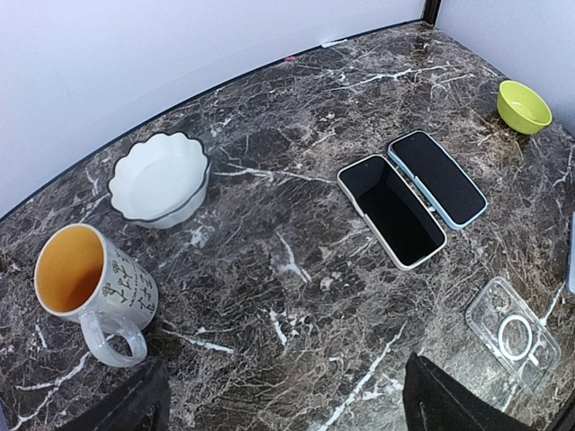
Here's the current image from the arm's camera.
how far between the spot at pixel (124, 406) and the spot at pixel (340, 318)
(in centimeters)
about 27.2 cm
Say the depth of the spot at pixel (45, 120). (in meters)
about 0.373 m
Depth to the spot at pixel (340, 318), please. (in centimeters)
about 30.8 cm
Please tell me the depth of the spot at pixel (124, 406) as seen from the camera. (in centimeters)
about 6.3 cm
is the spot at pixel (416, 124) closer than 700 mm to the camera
yes
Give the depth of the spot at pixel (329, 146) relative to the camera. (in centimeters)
about 41.8 cm
